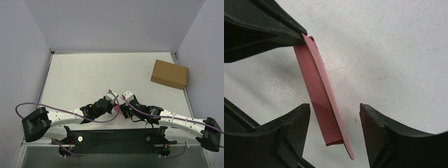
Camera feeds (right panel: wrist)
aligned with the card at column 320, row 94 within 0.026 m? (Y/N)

Y

